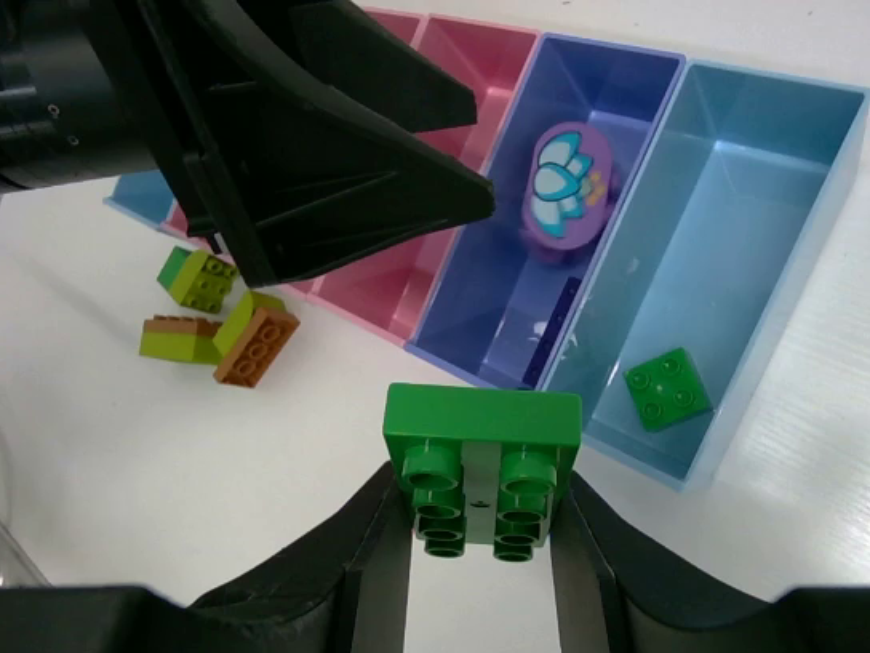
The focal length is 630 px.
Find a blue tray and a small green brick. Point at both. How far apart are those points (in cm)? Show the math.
Blue tray: pixel (800, 144), depth ≈ 28.8 cm
Small green brick: pixel (667, 389), depth ≈ 30.1 cm
Difference in the image plane ≈ 12.7 cm
Depth difference = 30.1 - 28.8 = 1.3 cm
Straight-line distance = sqrt(difference in the image plane^2 + depth difference^2) = sqrt(12.7^2 + 1.3^2) = 12.8 cm
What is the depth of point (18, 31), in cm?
17.8
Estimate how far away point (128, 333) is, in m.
0.540
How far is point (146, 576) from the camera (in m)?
0.492
